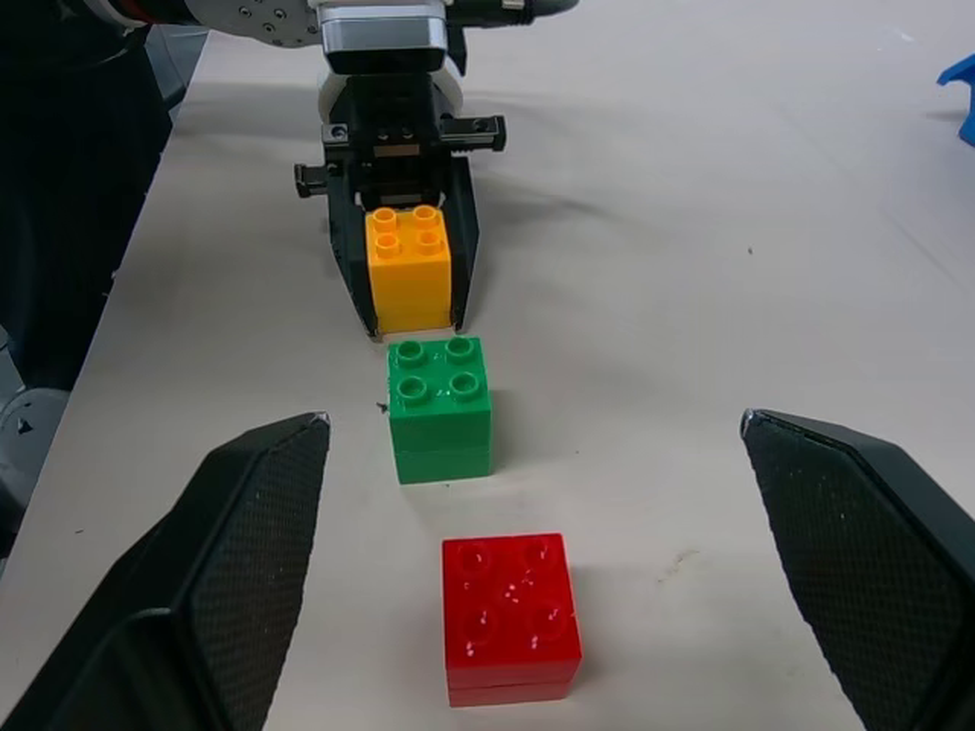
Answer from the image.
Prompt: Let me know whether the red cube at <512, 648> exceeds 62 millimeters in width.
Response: no

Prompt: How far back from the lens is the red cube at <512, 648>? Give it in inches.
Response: That's 5.2 inches.

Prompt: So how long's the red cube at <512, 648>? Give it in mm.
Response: It comes to about 41 millimeters.

